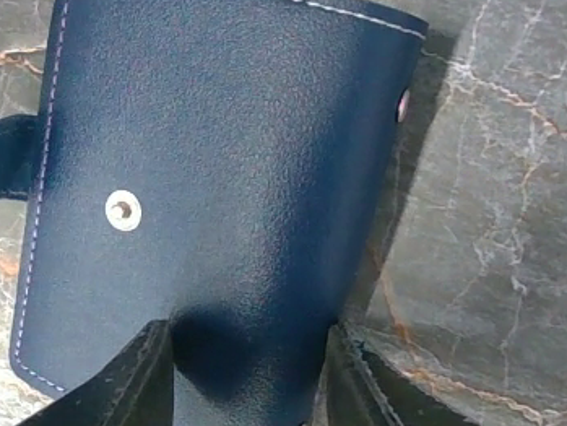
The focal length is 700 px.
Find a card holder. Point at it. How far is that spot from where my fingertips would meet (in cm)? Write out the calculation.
Where the fingertips would meet: at (250, 333), depth ~ 15.0 cm
Card holder: at (225, 80), depth ~ 13.5 cm
Ahead = object depth - fingertip depth = 13.5 - 15.0 = -1.5 cm
Right of the fingertips ~ -0.5 cm
Down from the fingertips ~ -5.0 cm
Total distance = sqrt(ahead**2 + right**2 + down**2) = sqrt((-1.5)**2 + (-0.5)**2 + (-5.0)**2) = 5.2 cm
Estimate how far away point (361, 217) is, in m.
0.14
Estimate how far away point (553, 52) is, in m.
0.13
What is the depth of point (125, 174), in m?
0.15
